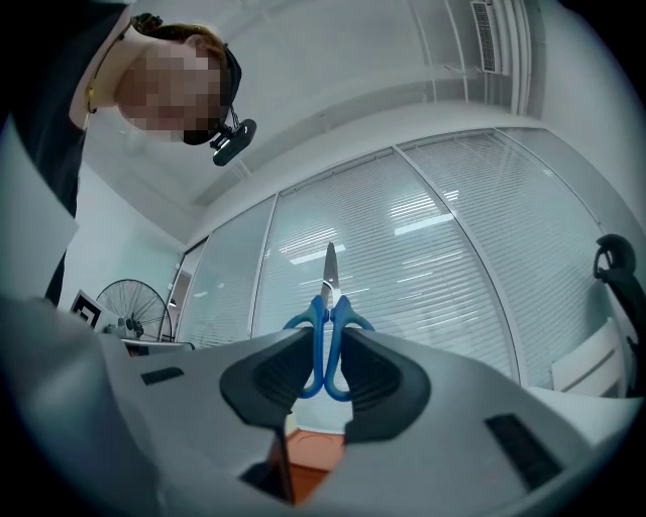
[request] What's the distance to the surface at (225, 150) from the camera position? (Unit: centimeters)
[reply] 22.4 centimetres
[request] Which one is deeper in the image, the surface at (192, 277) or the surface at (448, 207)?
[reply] The surface at (192, 277)
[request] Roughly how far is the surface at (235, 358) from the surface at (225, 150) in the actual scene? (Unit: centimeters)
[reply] 33.5 centimetres
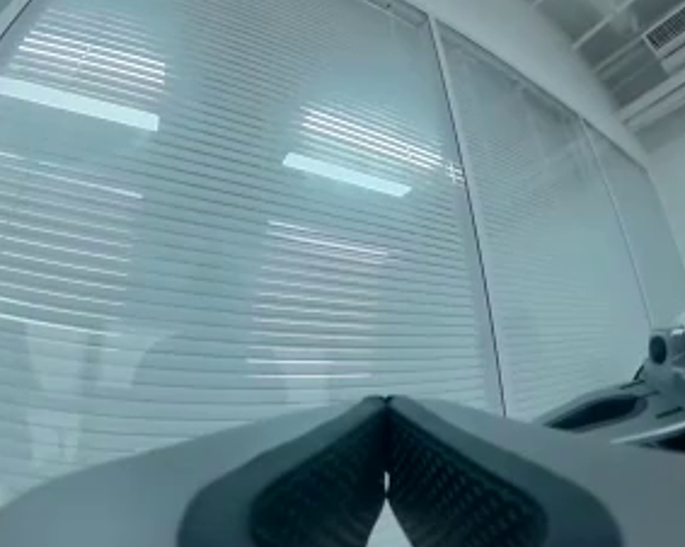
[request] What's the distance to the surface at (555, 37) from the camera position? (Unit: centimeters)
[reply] 187.7 centimetres
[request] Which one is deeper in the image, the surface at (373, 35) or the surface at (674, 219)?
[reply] The surface at (674, 219)
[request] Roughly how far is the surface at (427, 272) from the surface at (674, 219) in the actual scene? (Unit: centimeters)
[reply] 245.1 centimetres
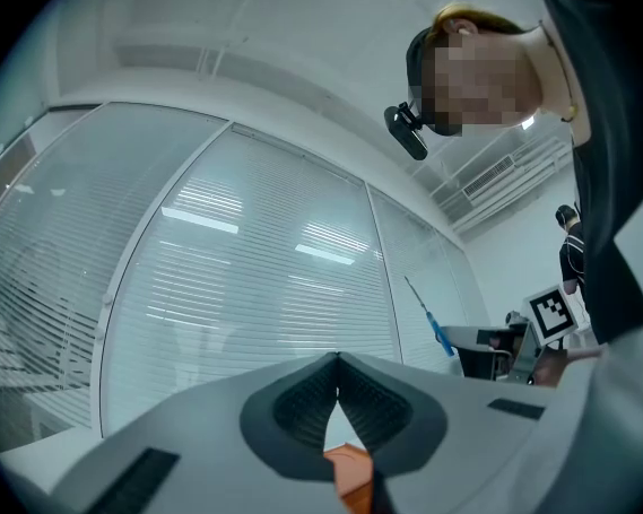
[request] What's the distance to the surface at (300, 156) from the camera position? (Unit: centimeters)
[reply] 109.2 centimetres
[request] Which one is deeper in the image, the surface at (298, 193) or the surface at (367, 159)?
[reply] The surface at (367, 159)
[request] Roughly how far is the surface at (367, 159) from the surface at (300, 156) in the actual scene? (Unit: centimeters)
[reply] 91.5 centimetres
